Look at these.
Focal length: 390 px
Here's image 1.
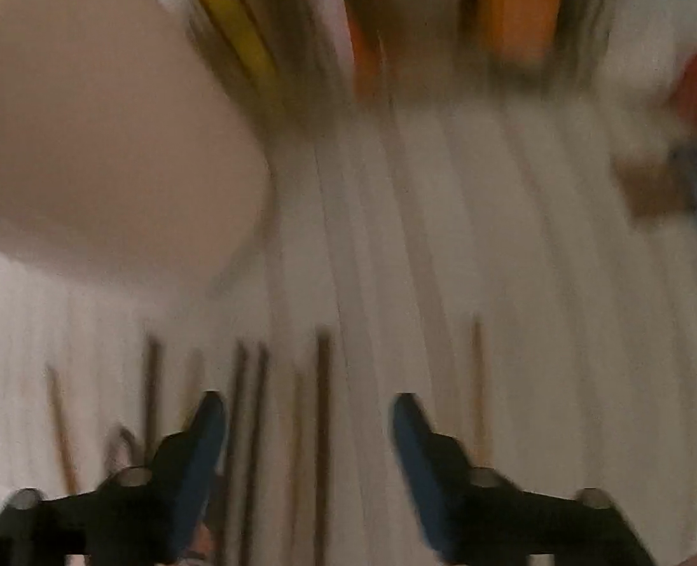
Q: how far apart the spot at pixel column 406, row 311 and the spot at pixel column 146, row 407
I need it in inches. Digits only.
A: 7.0
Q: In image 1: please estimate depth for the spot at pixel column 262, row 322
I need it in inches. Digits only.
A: 9.0
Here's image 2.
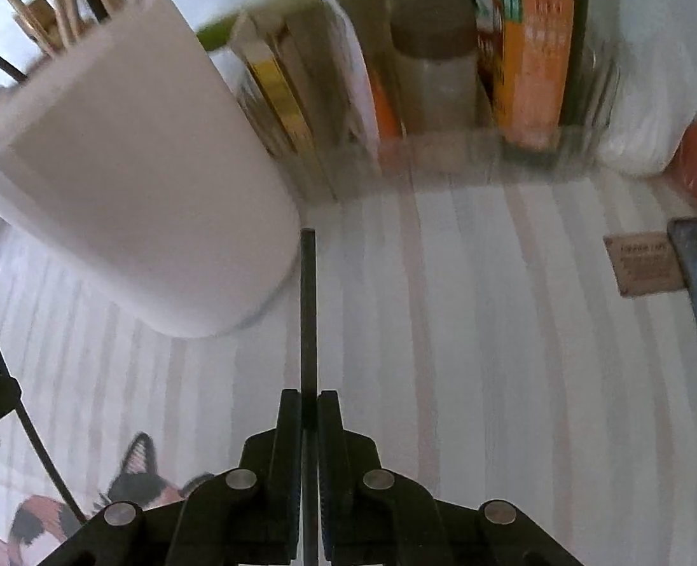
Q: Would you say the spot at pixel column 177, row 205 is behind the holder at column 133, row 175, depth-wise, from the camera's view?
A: yes
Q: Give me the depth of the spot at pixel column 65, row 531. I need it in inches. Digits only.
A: 8.4
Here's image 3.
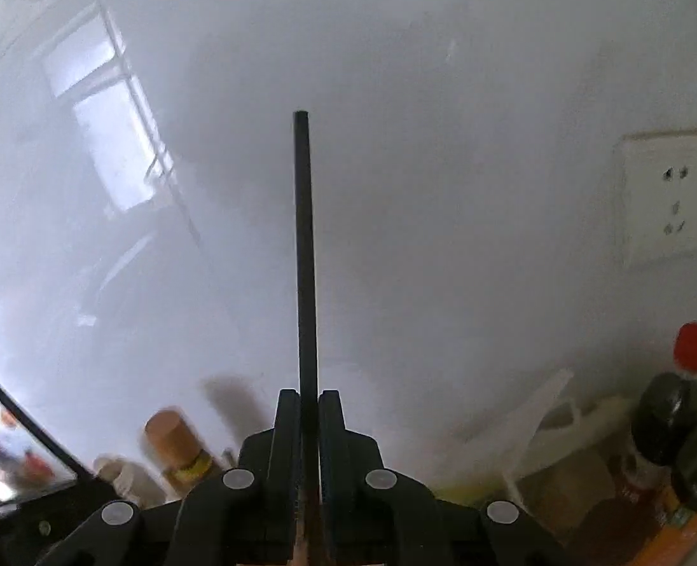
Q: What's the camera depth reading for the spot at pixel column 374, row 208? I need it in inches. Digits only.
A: 8.0
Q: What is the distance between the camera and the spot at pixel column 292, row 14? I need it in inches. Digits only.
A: 6.1
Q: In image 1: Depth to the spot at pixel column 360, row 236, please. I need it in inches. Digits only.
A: 9.2
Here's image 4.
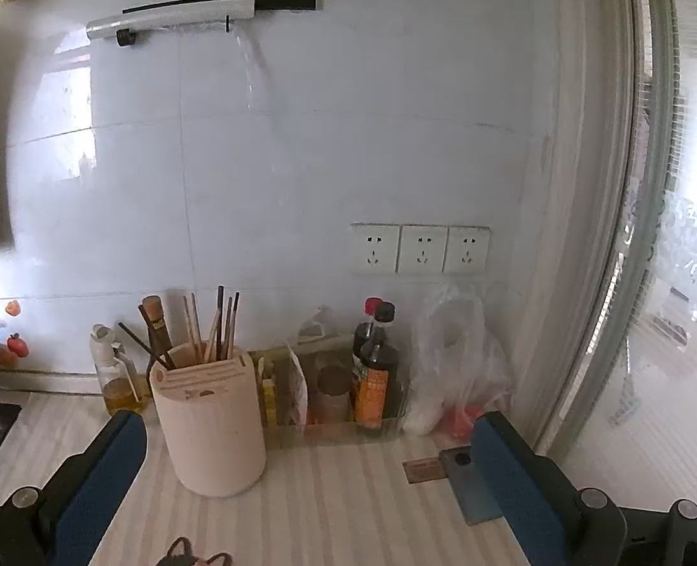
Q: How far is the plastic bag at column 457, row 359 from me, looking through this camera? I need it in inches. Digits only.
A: 24.4
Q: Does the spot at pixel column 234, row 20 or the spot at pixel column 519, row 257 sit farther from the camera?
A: spot at pixel column 519, row 257
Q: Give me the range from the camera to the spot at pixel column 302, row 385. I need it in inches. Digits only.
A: 23.3
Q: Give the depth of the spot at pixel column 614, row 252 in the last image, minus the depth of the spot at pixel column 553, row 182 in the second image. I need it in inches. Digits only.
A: 10.2
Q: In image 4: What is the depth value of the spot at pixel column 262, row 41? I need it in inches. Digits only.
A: 19.2
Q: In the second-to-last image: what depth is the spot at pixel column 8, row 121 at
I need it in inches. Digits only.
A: 6.7
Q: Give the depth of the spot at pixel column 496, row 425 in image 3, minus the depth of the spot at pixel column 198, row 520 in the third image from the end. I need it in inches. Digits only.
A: 7.9
